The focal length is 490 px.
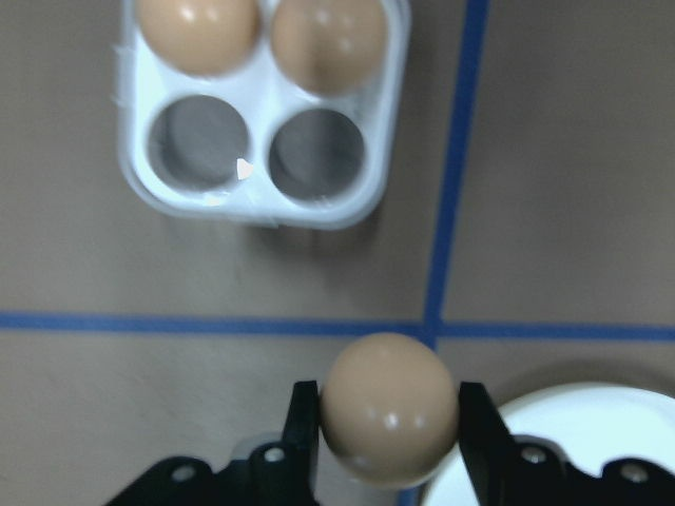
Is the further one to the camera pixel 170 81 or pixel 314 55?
pixel 170 81

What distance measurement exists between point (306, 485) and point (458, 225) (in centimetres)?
16.6

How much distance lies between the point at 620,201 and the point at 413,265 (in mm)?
108

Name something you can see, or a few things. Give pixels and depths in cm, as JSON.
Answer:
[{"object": "held egg", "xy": [389, 407], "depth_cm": 12.6}]

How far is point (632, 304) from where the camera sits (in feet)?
0.85

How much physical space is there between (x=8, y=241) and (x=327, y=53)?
177mm

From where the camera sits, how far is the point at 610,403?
26.8 centimetres

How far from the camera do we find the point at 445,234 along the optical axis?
242mm

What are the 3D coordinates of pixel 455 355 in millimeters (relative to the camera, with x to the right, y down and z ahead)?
(61, 55, 262)

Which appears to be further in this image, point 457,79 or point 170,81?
point 457,79

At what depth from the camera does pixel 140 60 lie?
17.9 centimetres

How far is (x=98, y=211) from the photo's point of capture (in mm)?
227

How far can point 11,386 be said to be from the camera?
0.817 ft

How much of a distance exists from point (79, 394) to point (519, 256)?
0.24m

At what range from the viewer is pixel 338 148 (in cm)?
21.8

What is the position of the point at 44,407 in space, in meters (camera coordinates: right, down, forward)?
(-0.155, 0.080, 0.254)

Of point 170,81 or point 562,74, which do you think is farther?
point 562,74

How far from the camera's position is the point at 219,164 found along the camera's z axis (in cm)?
21.8
